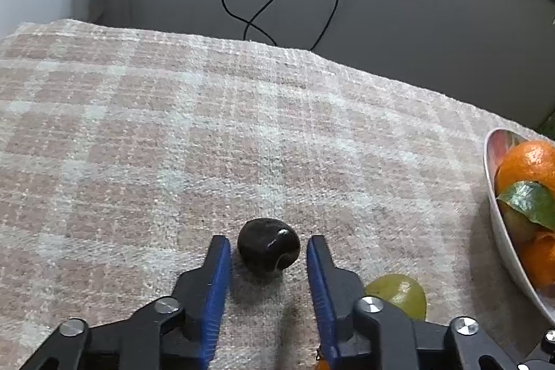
depth of the desk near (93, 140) = 14.2cm.
depth of the small dark fruit = 11.7cm.
the small dark fruit grip opening = 2.4cm.
